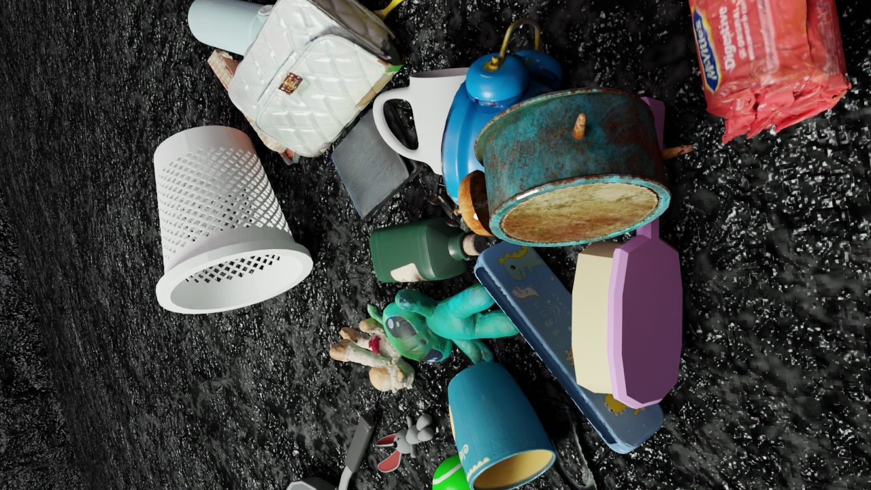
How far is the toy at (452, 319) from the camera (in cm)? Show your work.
Edges: (385, 331), (514, 324)
True span across the line of sight ≈ 13.3 cm
Apparent span = √((514 - 385)² + (331 - 324)²) = 129 px
Focal length ≈ 620 px
Distance = focal length × true span / apparent span = 620 × 13.3 / 129 = 63.9 cm
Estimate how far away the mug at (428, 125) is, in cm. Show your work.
Edges: (437, 69), (437, 174)
True span across the line of sight ≈ 9.7 cm
Apparent span = 174 - 69 = 105 px
Distance = focal length × true span / apparent span = 620 × 9.7 / 105 = 57.3 cm
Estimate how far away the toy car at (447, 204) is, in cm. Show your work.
Edges: (436, 175), (467, 233)
True span across the line of sight ≈ 6.4 cm
Apparent span = √((467 - 436)² + (233 - 175)²) = 66 px
Distance = focal length × true span / apparent span = 620 × 6.4 / 66 = 60.1 cm
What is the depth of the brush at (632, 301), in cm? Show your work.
Edges: (642, 226), (642, 407)
True span across the line of sight ≈ 13.8 cm
Apparent span = 407 - 226 = 181 px
Distance = focal length × true span / apparent span = 620 × 13.8 / 181 = 47.3 cm
